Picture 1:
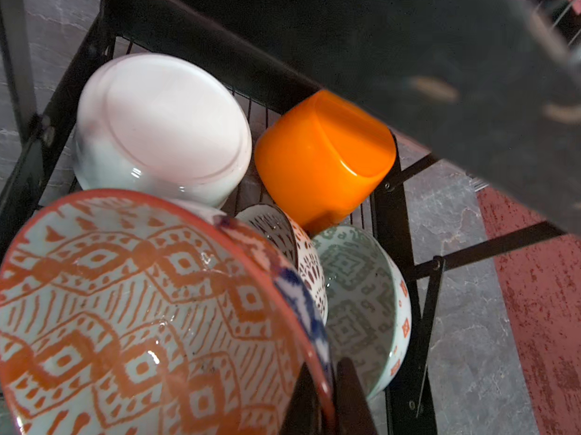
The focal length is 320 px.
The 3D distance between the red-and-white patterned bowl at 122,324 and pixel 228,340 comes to 0.044 meters.
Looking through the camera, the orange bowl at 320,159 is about 0.248 meters away.
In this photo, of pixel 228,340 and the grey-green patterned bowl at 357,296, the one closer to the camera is pixel 228,340.
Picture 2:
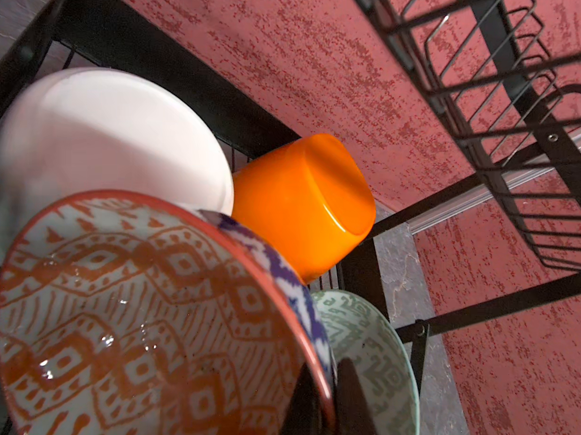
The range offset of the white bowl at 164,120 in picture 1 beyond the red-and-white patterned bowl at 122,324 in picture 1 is 0.059 meters.
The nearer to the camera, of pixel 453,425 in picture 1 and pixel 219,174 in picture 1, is pixel 219,174 in picture 1.
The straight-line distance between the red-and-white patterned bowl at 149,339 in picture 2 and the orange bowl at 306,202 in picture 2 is 0.118 meters.
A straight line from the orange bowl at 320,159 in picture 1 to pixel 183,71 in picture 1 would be 0.112 meters long.
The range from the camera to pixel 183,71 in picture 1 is 0.217 meters.
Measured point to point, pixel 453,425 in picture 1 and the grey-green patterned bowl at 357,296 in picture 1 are 0.208 meters apart.
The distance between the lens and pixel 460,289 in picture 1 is 0.429 meters.
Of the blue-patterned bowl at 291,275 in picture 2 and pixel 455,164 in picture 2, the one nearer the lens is the blue-patterned bowl at 291,275 in picture 2.
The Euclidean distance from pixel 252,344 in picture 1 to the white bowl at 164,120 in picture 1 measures 0.137 meters.
